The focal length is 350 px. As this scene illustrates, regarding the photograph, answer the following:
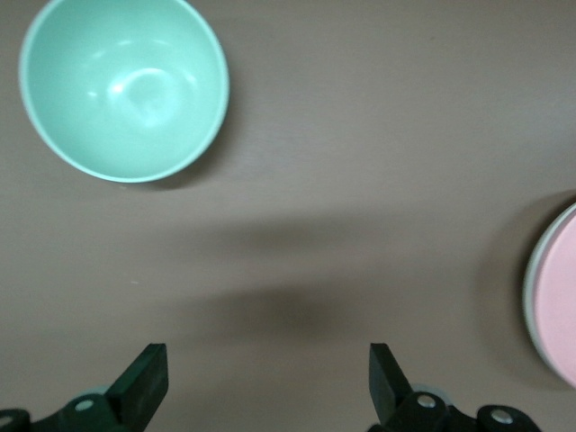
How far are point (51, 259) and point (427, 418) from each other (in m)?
0.315

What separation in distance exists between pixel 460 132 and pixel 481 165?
35 mm

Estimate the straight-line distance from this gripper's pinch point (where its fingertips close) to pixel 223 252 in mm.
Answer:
152

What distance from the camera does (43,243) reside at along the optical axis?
0.294m

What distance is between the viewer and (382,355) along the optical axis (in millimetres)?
136

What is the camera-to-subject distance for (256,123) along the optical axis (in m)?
0.295

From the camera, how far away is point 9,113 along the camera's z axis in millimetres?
283

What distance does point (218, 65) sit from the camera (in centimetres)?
23.6

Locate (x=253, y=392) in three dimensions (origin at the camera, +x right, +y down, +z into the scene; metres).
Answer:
(-0.034, 0.159, 0.319)

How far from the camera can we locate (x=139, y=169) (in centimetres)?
26.4

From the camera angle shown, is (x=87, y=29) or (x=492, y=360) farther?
(x=492, y=360)

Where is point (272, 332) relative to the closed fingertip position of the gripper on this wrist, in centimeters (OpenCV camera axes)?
(-0.6, 4.0, 15.0)

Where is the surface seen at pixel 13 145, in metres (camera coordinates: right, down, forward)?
(-0.229, -0.062, 0.286)

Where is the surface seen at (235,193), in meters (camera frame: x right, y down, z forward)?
(-0.048, -0.022, 0.300)

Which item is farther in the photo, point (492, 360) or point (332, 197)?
point (492, 360)

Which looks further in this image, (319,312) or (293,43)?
(319,312)

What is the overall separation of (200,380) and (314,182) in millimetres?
206

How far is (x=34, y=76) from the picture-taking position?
231 millimetres

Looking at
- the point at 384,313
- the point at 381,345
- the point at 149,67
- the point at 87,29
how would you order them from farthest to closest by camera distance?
the point at 384,313 > the point at 149,67 > the point at 87,29 > the point at 381,345

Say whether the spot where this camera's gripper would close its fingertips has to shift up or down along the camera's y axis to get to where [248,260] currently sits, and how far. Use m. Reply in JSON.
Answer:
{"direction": "up", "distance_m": 0.026}

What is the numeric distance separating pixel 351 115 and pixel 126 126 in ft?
0.607

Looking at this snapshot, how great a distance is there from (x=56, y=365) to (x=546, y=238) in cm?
44.5

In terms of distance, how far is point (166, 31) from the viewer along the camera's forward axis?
0.257 meters

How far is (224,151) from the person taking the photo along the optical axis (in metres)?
0.295

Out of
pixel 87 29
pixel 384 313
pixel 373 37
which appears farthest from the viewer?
pixel 384 313

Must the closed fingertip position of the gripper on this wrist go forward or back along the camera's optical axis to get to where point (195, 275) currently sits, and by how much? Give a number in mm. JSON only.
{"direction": "forward", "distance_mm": 141}

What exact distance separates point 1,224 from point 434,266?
378mm
